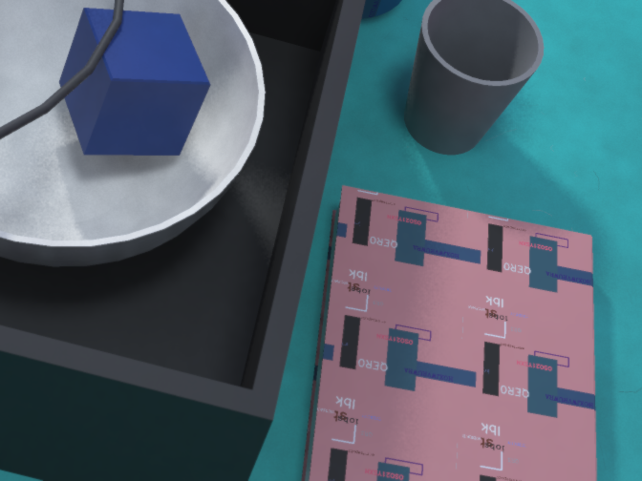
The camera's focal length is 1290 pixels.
**What is the distance between the camera and the spot at pixel x=252, y=31?
[A] 74 cm
[B] 41 cm**
[A]

**Distance of the cube at x=135, y=84 from the lens?
[A] 60 cm
[B] 36 cm**
[A]

**Can you tell how far the bowl at x=42, y=166 is from the camera?
[A] 33 cm
[B] 66 cm
[C] 17 cm
[D] 8 cm**
[B]

**For the log: distance between the cup at x=476, y=51 and the cube at x=135, y=84?
[A] 21 cm
[B] 46 cm
[C] 102 cm
[D] 225 cm**
[A]

**How far away does the cup at x=476, y=51 sit from the point where this was shot?
[A] 157 cm
[B] 72 cm**
[B]

**I'm checking: the spot at pixel x=577, y=303 further than 30 cm from the camera?
[A] No
[B] Yes**
[B]

